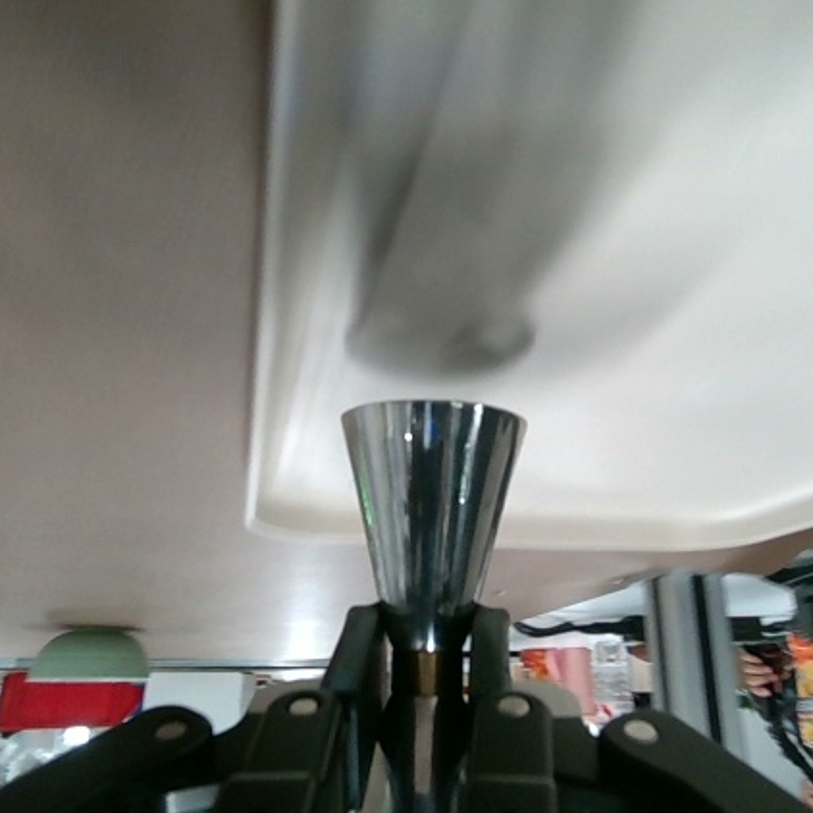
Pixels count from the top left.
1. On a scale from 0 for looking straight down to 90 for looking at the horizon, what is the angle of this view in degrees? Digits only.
69
